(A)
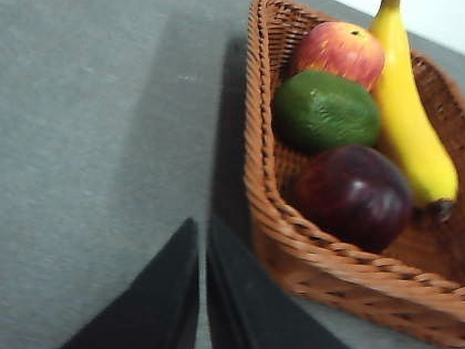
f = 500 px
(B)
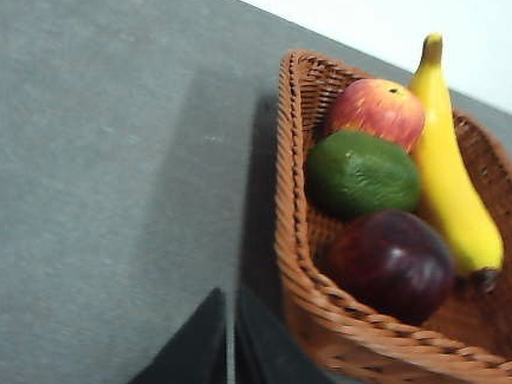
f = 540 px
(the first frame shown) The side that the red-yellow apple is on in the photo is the right.
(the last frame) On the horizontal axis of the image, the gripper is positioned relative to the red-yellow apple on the left.
